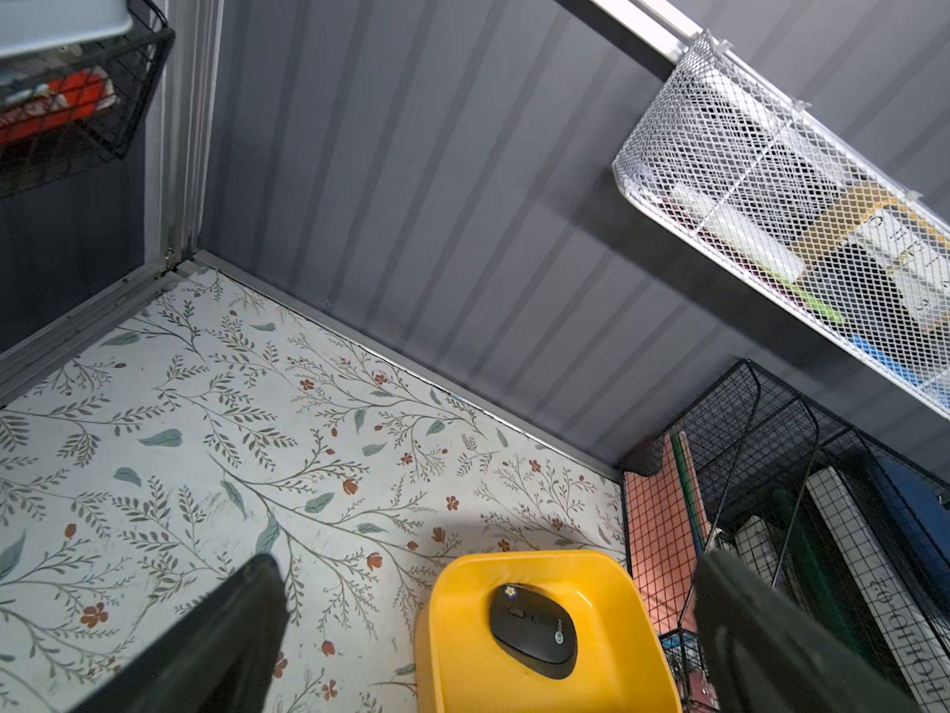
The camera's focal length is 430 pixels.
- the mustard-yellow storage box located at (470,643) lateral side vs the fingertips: left
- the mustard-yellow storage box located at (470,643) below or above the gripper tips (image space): below
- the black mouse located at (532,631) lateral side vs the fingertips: right
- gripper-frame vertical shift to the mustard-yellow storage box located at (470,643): down: 33.5 cm
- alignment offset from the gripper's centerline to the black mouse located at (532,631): right: 4.6 cm / down: 33.7 cm
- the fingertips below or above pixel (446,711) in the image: above
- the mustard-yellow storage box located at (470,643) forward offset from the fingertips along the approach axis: 17.0 cm
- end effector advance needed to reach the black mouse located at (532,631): 18.1 cm
